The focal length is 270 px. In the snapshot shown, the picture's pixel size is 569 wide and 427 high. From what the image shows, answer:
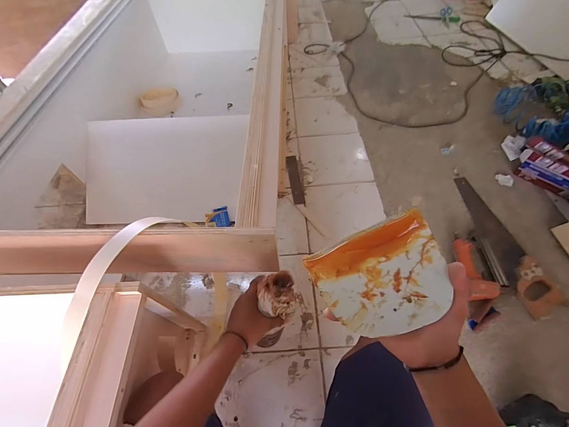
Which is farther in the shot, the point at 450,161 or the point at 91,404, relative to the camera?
the point at 450,161

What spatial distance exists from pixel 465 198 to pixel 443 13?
64.86 inches

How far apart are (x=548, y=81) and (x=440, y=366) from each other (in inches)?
68.42

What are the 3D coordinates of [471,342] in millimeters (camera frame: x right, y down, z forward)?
(538, 372, 774)

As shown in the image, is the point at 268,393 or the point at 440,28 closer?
the point at 268,393

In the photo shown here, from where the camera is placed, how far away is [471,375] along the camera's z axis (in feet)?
0.988

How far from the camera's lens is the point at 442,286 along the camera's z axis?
0.282m

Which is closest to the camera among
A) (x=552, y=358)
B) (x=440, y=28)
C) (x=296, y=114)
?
(x=552, y=358)

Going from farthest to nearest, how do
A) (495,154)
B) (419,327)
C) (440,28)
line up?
(440,28), (495,154), (419,327)

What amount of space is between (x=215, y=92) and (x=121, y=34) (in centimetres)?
48.1

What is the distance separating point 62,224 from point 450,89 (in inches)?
79.25

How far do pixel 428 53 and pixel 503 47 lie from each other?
0.453 m

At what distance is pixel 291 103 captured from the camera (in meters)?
1.434

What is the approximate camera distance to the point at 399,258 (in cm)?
29.8

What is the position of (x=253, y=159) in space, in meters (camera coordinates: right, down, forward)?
(-0.075, -0.133, 0.657)

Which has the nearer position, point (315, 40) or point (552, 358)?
point (552, 358)

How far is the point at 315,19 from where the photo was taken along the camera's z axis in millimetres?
2034

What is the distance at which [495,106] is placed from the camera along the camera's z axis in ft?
4.401

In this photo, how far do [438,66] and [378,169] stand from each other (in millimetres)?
953

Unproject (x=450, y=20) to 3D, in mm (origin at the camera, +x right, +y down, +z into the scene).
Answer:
(1172, -1361, 1892)

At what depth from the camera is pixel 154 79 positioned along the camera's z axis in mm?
1544

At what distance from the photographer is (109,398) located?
0.415 meters

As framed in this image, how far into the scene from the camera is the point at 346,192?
1085mm
